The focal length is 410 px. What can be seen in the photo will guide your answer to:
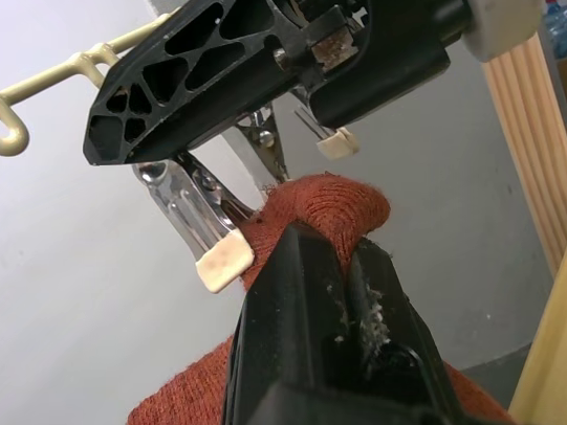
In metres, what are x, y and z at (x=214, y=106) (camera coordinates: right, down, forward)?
(-0.016, -0.025, 0.096)

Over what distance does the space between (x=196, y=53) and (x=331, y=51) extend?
3.0 centimetres

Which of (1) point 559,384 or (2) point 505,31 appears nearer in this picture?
(2) point 505,31

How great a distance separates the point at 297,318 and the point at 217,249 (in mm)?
56

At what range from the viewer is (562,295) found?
27.0 centimetres

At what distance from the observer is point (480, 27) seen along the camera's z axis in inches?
3.23

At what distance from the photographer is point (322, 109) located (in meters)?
0.086

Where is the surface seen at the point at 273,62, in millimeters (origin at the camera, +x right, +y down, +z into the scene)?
(-2, -32, 87)

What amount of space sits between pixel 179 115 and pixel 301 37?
1.38 inches

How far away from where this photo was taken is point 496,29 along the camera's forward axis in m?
0.082

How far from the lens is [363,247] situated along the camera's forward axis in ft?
0.274

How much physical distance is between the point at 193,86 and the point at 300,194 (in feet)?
0.116

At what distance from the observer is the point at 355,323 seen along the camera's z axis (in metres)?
0.067

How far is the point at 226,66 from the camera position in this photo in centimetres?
9.0

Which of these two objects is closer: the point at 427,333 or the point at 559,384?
the point at 427,333

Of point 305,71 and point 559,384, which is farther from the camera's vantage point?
point 559,384

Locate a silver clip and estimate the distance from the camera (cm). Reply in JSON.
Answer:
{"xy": [211, 227], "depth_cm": 11.9}

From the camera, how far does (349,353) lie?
0.060 m
